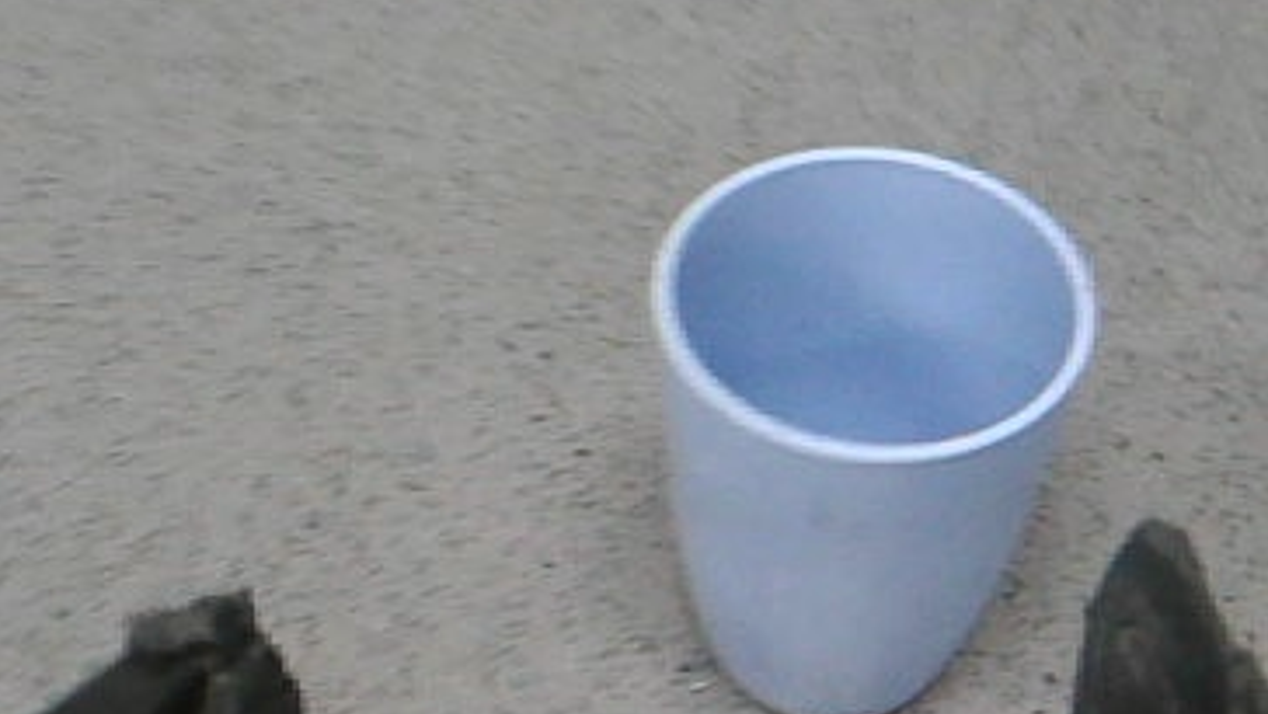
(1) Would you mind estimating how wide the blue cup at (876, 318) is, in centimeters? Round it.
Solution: 7 cm
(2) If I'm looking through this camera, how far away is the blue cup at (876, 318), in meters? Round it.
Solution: 0.36 m
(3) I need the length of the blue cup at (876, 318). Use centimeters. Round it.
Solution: 11 cm
